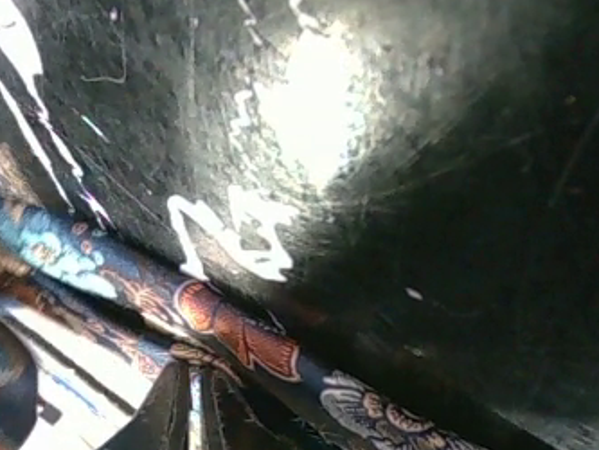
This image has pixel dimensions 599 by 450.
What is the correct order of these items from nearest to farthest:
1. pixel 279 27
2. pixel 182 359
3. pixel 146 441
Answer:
pixel 279 27
pixel 146 441
pixel 182 359

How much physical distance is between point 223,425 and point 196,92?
5.4cm

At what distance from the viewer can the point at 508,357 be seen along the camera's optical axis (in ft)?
0.240

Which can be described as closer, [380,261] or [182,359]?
[380,261]

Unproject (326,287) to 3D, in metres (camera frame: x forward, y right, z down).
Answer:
(0.088, 0.003, 0.008)

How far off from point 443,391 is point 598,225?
0.138 ft

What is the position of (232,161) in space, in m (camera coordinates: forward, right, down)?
(0.078, -0.007, -0.007)

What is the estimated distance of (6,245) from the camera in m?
0.142

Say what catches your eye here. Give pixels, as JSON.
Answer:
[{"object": "tie", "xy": [232, 324]}]

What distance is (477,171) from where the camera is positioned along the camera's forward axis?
5.6 centimetres

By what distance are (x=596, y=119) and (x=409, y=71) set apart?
0.013 meters

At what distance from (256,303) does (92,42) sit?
47 mm

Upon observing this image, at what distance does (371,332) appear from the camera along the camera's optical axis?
89mm

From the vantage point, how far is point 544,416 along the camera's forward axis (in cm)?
7.8

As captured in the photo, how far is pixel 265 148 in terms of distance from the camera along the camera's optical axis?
72mm

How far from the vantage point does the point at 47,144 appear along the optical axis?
11.2 cm

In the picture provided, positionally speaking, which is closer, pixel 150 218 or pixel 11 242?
pixel 150 218

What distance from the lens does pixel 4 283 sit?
0.151 metres
